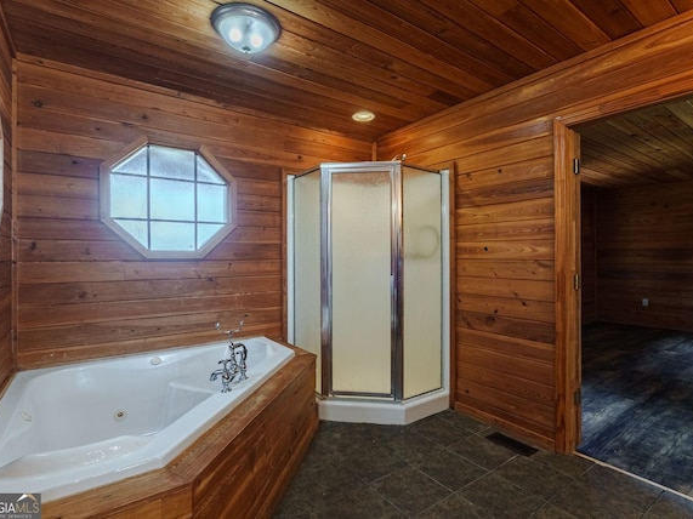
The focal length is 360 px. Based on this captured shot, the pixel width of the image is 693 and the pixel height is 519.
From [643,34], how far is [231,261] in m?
2.71

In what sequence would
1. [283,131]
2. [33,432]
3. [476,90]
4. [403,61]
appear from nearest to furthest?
[33,432] → [403,61] → [476,90] → [283,131]

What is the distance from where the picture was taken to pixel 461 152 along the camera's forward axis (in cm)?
261

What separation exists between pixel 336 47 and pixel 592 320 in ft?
21.0

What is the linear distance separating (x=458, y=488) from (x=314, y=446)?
2.77ft

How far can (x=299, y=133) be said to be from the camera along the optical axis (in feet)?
9.81

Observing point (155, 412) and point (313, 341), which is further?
point (313, 341)

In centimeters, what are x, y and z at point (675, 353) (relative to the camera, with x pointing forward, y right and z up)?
(413, 385, -110)

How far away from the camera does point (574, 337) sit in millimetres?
2073

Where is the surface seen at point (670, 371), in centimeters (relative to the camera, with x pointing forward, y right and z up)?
(348, 319, -110)

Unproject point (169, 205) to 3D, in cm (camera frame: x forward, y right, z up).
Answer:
(249, -122, 37)

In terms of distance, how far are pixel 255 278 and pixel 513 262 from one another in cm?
185

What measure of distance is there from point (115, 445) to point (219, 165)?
6.16 feet

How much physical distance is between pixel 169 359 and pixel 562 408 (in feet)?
7.84

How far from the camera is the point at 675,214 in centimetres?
539

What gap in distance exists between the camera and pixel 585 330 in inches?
214

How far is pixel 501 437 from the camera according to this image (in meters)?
2.28

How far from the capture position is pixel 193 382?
228cm

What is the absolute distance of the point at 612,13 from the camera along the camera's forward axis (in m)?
1.60

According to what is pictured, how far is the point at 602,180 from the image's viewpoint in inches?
207

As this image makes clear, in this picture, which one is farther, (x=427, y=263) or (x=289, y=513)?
(x=427, y=263)

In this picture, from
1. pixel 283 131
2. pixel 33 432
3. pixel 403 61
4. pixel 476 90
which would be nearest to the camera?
pixel 33 432
